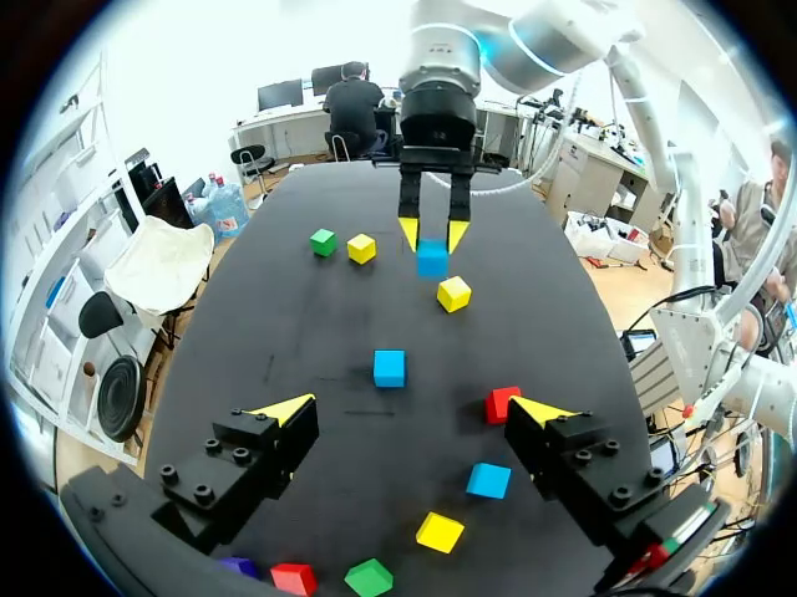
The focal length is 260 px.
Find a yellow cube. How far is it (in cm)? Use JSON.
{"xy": [452, 291], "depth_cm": 32.3}
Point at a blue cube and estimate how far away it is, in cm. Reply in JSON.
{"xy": [488, 481], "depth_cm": 18.6}
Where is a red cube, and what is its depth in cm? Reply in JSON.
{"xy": [499, 397], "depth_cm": 23.8}
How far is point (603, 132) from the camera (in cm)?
181.3
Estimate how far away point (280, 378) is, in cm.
27.1
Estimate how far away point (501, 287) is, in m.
0.37
